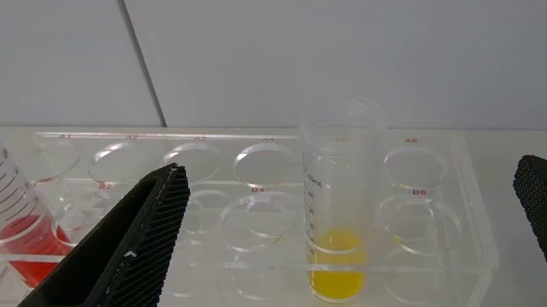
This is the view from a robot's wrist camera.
**Of the surface at (x=0, y=198) and the surface at (x=265, y=188), which is a longer way from the camera?**
That's the surface at (x=265, y=188).

**Give the depth of the surface at (x=261, y=297) relative to the camera.**
About 0.228 m.

**Which has more distance from the camera: the surface at (x=387, y=75) or the upright yellow tube located at (x=337, y=212)?**
The surface at (x=387, y=75).

**Compute the depth of the surface at (x=158, y=198) in camera coordinates.**
About 0.109 m from the camera.

**Checking: how far is the surface at (x=303, y=78) from my camera right now?**
Its depth is about 0.318 m.

**Is the surface at (x=215, y=214) at less than 0.11 m from the camera? Return a boolean.**
False

**Let me check the distance from the surface at (x=0, y=198) to the upright yellow tube located at (x=337, y=212).**
About 0.137 m, straight-line.

**How far would I have to move to get from the surface at (x=158, y=198) to the surface at (x=303, y=78) in a straight line?**
Looks like 0.224 m.

